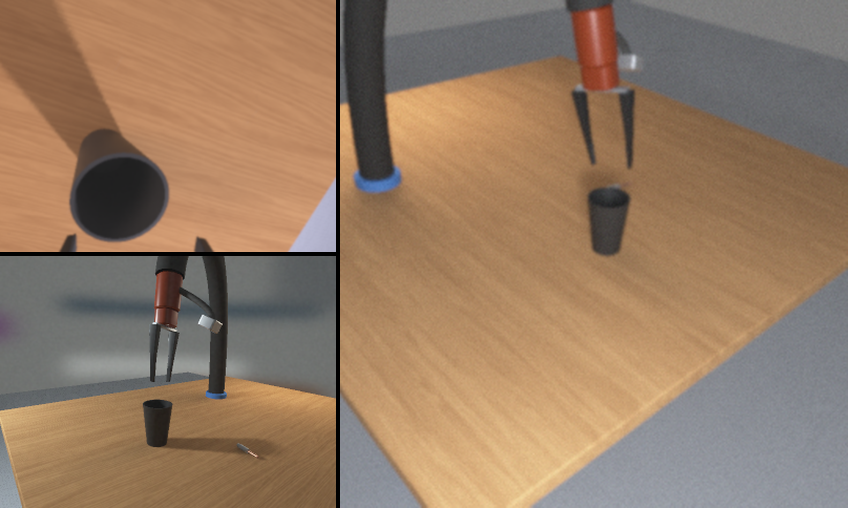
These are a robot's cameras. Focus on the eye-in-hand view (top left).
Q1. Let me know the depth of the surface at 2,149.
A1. I'd say 25.1 centimeters.

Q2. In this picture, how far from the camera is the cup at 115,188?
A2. I'd estimate 26.1 centimeters.

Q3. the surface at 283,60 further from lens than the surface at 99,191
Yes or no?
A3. yes

